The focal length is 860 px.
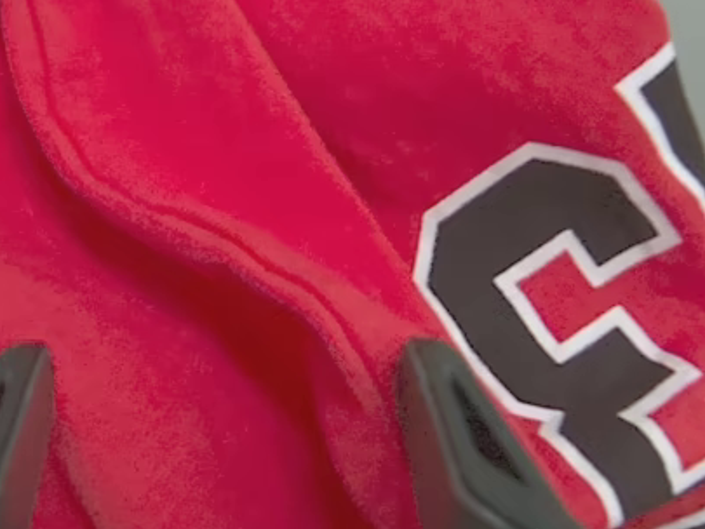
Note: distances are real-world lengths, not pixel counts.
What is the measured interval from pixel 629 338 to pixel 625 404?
1.1 cm

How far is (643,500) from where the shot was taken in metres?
0.130

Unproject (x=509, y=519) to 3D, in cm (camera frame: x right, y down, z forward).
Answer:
(1.4, 2.3, 8.1)

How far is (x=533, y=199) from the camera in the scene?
5.64 inches

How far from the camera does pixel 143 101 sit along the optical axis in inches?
5.08

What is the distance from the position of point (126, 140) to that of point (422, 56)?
0.049 meters

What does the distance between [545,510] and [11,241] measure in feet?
0.278

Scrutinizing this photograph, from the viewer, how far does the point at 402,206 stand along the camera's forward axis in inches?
5.75

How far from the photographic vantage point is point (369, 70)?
14.3 centimetres

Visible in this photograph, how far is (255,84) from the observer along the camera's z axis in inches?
5.06

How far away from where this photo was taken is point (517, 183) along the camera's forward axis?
0.471 ft

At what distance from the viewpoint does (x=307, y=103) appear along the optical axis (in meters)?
0.146

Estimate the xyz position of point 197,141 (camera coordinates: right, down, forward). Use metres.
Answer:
(-0.023, -0.019, 0.128)

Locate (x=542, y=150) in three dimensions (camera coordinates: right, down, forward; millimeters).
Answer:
(29, -18, 142)

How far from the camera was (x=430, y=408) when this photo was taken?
0.311ft

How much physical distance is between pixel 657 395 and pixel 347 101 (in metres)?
0.066

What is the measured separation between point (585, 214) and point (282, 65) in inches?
2.14
